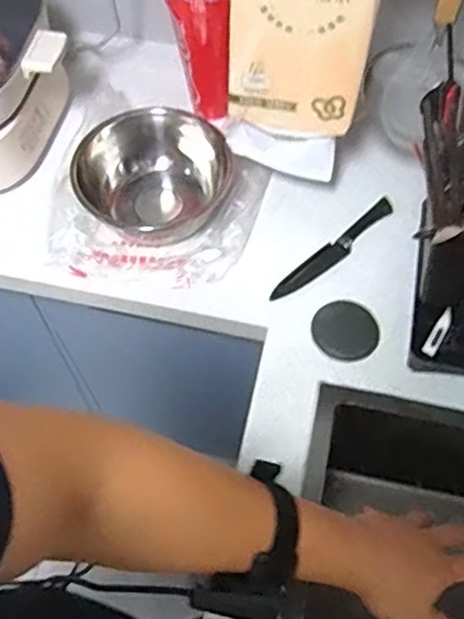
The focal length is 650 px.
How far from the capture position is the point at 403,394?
30.21 inches

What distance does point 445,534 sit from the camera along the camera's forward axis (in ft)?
1.850

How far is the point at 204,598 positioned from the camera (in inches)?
18.90

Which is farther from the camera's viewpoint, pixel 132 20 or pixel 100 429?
pixel 132 20

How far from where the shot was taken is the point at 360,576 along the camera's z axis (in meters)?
0.490

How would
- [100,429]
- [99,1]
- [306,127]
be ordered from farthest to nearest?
1. [99,1]
2. [306,127]
3. [100,429]

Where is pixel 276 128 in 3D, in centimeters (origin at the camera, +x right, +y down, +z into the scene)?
(5.7, -23.1, 81.1)

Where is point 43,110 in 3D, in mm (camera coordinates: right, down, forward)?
(-275, -290, 928)

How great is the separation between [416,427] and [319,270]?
0.254m

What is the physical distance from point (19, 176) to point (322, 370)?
0.510 meters

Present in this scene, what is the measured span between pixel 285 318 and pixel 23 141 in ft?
1.453

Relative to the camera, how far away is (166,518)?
0.400 metres

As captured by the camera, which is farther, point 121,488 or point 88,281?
point 88,281

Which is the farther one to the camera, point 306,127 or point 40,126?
point 40,126

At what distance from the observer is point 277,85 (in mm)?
750

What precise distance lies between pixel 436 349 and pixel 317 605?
0.362 meters

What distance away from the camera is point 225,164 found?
2.817ft

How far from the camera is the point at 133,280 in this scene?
0.847 metres

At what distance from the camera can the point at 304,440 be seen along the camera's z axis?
0.742 metres

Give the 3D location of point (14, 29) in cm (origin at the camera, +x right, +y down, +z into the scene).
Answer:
(-30.6, -39.4, 88.8)

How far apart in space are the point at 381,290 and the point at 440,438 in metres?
0.227

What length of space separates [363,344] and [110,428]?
48.3cm

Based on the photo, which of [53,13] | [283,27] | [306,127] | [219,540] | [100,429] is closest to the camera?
[100,429]
